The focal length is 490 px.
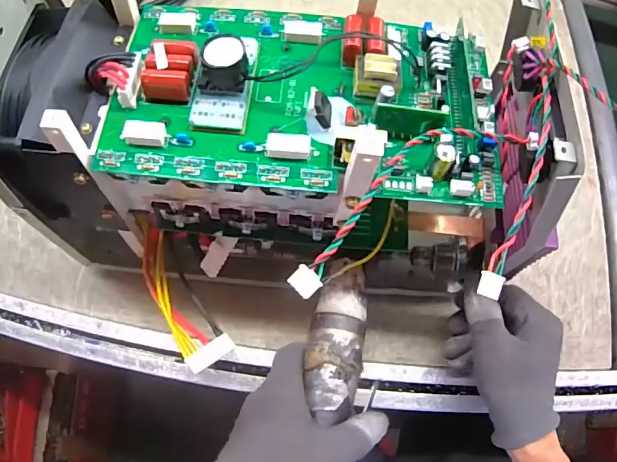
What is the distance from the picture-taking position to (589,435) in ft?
3.601

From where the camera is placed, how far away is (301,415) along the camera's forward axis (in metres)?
0.303

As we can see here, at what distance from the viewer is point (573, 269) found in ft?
1.443

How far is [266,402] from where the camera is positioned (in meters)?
0.312

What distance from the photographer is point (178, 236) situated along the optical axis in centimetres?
38.5

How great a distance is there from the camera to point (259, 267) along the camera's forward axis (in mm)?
406

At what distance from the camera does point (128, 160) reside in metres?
0.259

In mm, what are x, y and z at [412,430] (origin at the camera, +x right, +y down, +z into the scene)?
(161, 316, 719)

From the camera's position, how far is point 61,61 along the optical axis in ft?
0.859

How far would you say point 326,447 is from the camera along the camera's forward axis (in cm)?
28.5

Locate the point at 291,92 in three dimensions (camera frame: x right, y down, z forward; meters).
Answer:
(-0.010, -0.080, 0.276)
